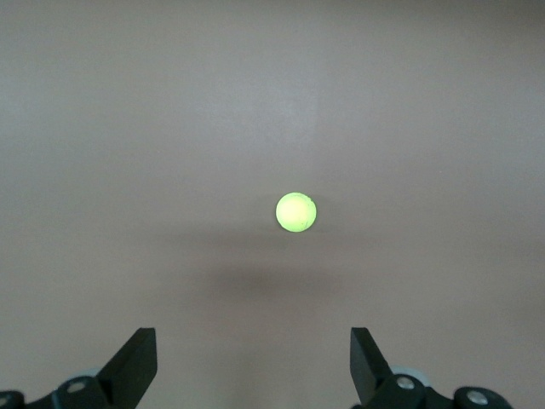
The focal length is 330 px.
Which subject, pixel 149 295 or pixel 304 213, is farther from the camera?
pixel 149 295

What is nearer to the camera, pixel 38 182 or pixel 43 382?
pixel 38 182

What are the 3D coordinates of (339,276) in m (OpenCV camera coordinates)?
(0.115, 0.122, 0.591)

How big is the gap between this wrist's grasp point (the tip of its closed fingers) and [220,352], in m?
0.499

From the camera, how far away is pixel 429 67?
0.539 meters

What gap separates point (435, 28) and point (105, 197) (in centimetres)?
61.9

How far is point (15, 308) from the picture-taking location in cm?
59.7

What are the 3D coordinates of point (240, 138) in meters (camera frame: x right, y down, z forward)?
(-0.058, -0.117, 0.556)

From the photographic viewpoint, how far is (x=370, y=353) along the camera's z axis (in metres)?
0.124

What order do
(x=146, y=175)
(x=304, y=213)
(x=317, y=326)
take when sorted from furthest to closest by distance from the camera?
(x=317, y=326)
(x=146, y=175)
(x=304, y=213)

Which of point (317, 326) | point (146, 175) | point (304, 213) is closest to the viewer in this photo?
point (304, 213)

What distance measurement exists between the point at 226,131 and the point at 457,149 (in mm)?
393

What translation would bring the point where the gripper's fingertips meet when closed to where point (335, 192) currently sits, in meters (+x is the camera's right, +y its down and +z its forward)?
(0.114, -0.088, 0.406)

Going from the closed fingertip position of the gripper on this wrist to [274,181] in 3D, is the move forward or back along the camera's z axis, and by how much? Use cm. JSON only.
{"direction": "forward", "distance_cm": 40.3}

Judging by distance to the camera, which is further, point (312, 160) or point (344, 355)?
point (344, 355)

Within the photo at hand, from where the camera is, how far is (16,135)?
21.83 inches

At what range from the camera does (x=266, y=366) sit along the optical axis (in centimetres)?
61.4

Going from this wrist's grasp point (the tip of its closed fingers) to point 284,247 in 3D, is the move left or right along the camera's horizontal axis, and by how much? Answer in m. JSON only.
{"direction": "right", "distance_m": 0.027}

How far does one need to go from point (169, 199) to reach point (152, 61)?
0.750 feet

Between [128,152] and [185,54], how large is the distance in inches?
7.47

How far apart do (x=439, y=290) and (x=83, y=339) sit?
0.660 m

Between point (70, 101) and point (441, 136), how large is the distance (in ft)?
2.056

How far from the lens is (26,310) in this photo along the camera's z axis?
1.961 feet

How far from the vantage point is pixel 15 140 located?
0.556 metres

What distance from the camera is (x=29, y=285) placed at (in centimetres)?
59.1

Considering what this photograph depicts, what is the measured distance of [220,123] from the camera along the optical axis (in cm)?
55.3

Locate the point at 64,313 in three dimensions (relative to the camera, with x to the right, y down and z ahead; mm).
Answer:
(-386, 192, 599)
